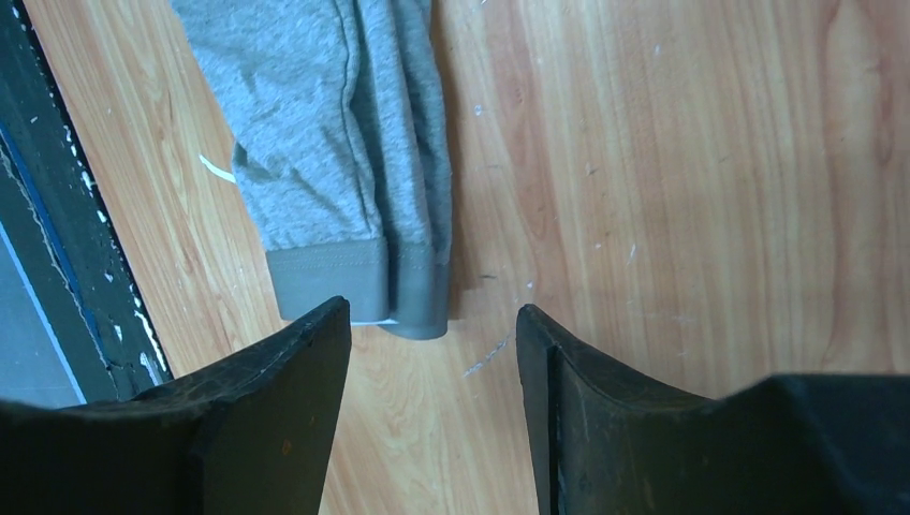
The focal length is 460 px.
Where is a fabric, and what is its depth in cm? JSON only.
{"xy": [317, 67], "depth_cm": 16.0}
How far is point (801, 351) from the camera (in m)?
0.15
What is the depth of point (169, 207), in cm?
25.7
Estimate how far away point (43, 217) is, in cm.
31.3
